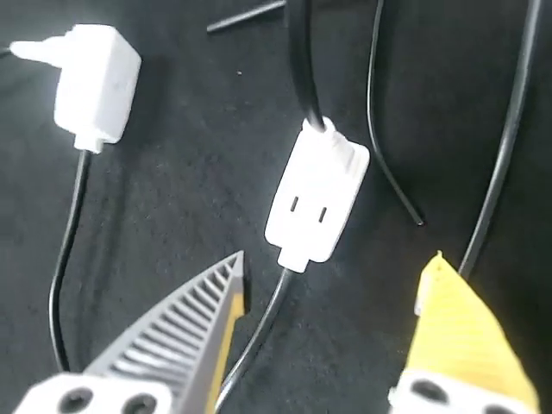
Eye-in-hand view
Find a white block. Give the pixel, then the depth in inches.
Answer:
column 97, row 79, 7.1 inches
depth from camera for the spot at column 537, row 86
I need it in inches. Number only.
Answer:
6.3
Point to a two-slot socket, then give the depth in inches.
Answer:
column 312, row 203, 5.9 inches
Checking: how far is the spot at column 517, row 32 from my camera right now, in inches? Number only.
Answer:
6.4
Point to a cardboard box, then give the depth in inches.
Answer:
Not in frame.
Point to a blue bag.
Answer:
No blue bag in this image.
